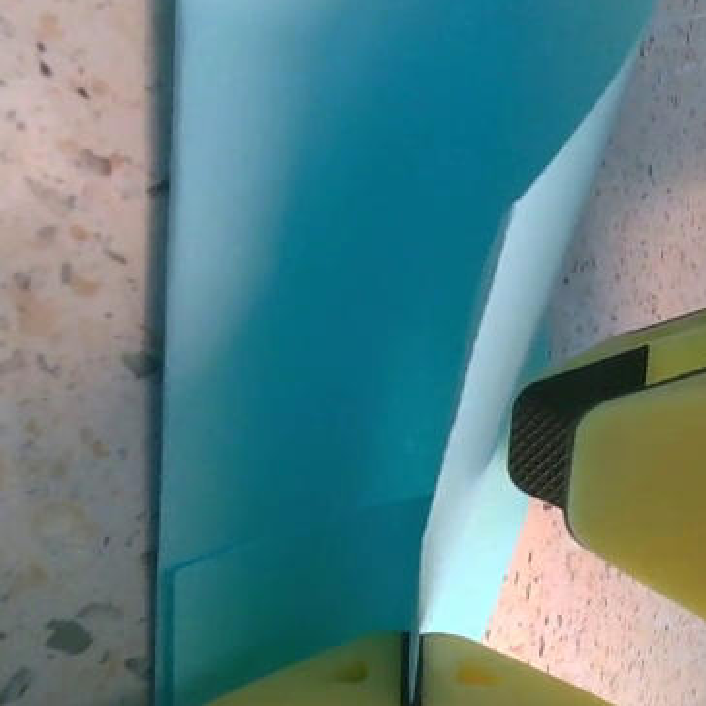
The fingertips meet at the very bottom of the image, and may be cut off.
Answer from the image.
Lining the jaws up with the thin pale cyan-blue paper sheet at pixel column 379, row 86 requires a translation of 1 cm to the left and 6 cm up.
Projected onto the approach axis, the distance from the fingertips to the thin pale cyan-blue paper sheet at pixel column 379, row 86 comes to 4 cm.
